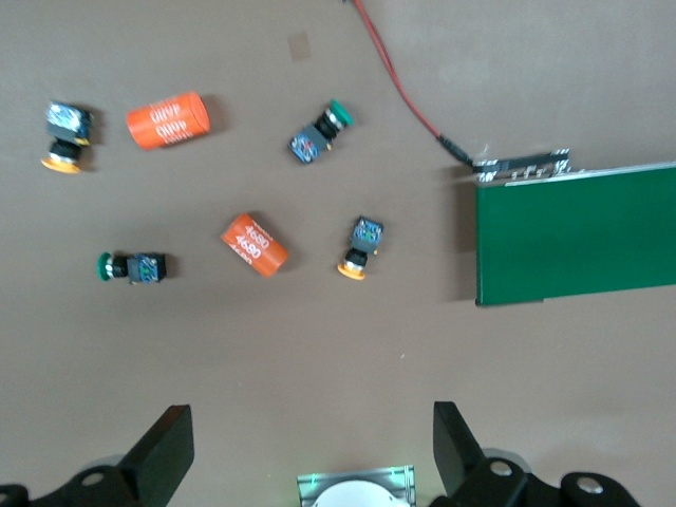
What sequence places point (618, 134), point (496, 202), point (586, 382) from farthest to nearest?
point (586, 382) > point (618, 134) > point (496, 202)

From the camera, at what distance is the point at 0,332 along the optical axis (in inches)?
23.10

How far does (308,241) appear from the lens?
555 millimetres

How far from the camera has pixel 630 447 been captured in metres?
0.663

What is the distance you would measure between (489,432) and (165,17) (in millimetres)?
735

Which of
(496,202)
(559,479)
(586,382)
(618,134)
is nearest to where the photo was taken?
(496,202)

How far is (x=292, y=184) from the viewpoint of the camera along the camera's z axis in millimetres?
531

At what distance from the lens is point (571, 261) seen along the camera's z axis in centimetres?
49.1

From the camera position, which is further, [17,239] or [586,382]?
[586,382]

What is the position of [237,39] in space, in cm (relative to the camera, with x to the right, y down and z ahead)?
(-12.2, -25.7, 47.7)

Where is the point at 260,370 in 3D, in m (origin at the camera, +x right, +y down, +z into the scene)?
(-0.121, 0.168, 0.613)

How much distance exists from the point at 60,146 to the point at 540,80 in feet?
1.915

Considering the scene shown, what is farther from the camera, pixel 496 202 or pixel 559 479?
pixel 559 479

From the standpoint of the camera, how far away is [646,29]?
47.8 cm

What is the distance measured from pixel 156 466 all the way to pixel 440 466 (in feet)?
0.301

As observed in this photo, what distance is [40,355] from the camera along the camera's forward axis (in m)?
0.600

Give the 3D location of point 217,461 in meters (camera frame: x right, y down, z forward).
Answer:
(-0.203, 0.332, 0.664)

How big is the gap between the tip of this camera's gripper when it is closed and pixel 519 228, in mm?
397

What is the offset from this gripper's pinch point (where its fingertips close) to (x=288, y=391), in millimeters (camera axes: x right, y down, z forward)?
(-70, 141, 461)

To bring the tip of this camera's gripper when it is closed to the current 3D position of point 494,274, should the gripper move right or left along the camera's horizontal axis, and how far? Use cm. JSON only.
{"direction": "right", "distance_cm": 19.7}

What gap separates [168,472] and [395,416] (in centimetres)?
56.3

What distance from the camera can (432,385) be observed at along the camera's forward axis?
2.051 ft

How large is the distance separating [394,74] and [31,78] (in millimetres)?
436

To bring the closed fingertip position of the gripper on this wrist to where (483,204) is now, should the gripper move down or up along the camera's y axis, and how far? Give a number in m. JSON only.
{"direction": "up", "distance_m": 0.125}

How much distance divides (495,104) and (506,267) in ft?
0.663

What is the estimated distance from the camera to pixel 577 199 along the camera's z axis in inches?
18.51

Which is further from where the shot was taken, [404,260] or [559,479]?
[559,479]
